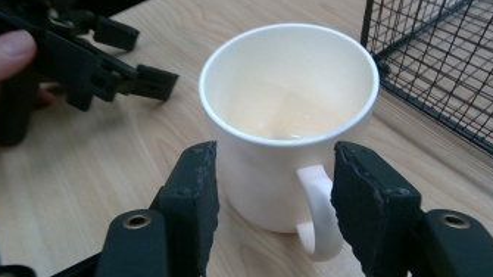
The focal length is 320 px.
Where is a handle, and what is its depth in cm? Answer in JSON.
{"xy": [320, 236], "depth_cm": 10.6}
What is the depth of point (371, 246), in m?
0.076
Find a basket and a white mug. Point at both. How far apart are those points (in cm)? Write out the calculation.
Basket: at (471, 27), depth ~ 28.7 cm
White mug: at (287, 84), depth ~ 19.1 cm
Offset in the image plane ~ 19.2 cm
Depth offset = 28.7 - 19.1 = 9.6 cm
Straight-line distance = sqrt(offset in the image plane**2 + depth offset**2) = sqrt(19.2**2 + 9.6**2) = 21.5 cm
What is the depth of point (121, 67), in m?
0.229
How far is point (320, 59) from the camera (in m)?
0.173
